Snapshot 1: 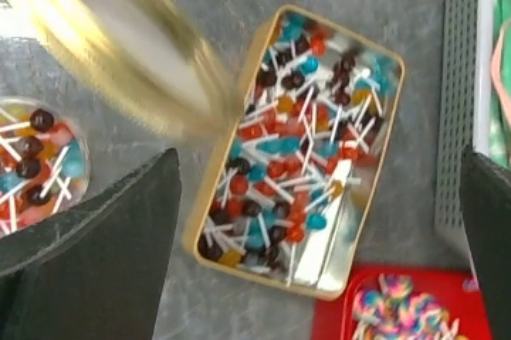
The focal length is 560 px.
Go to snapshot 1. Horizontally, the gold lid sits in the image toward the left.
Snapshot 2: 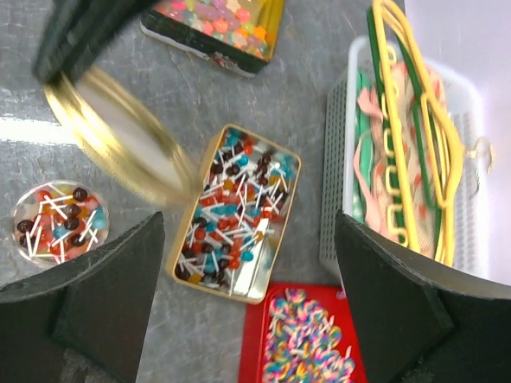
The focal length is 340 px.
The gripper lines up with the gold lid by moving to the left.
